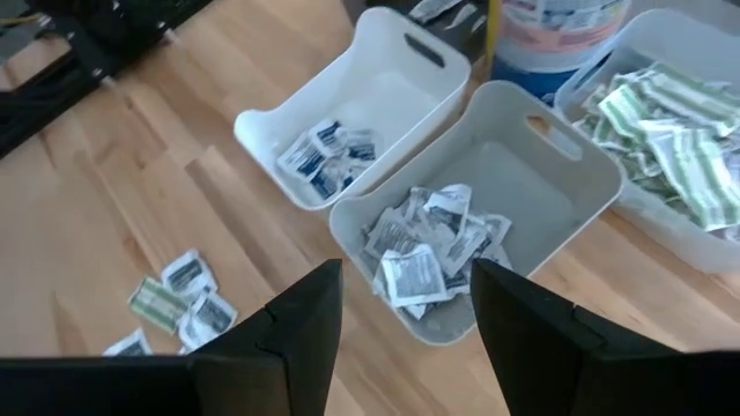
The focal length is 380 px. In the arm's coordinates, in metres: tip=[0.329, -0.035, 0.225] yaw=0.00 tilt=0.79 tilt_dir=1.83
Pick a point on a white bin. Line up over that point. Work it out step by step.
White bin: pixel (389, 88)
Where the gripper would land: (454, 330)
Error right in the image: about -0.055 m
Error up in the image: about 0.265 m
Image right, in the arm's axes = (cos(yaw), sin(yaw)) = (cos(0.00), sin(0.00)) = (1.000, 0.000)
Image up, in the arm's axes = (-sin(yaw), cos(yaw)) = (0.000, 1.000)
Move = error right * image right + error up * image up = -0.055 * (1.000, 0.000) + 0.265 * (0.000, 1.000) = (-0.055, 0.265) m
Goal = tip + move = (0.329, -0.035) + (-0.055, 0.265) = (0.274, 0.230) m
Length of the move = sqrt((-0.055)^2 + 0.265^2) = 0.271 m
Already lined up (within 0.02 m)? 0.271 >= 0.02, so no
